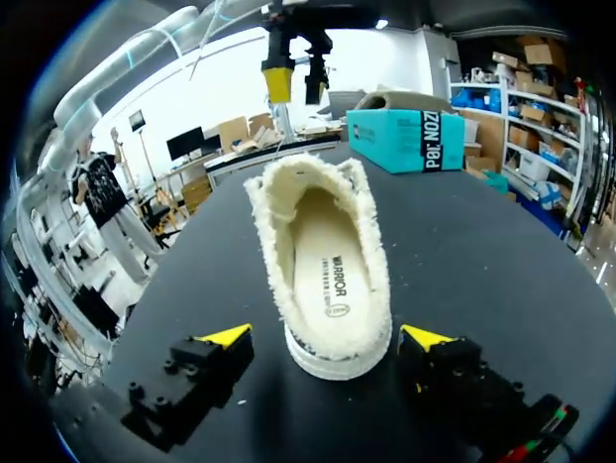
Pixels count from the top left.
From the lens, the spot at (156, 242) is about 6.1 feet away.
In the real scene, the spot at (190, 203) and the spot at (227, 197) are separated by 9.2 feet, point to point.
Of the spot at (245, 384) and the spot at (227, 197), the more distant from the viewpoint is the spot at (227, 197).
The 3D distance between the spot at (219, 122) and the spot at (245, 384) comes to 11.7 feet.
The depth of the spot at (190, 203) is 9.1 feet.
Relative to the camera, the spot at (219, 122) sits at a depth of 9.2 feet.
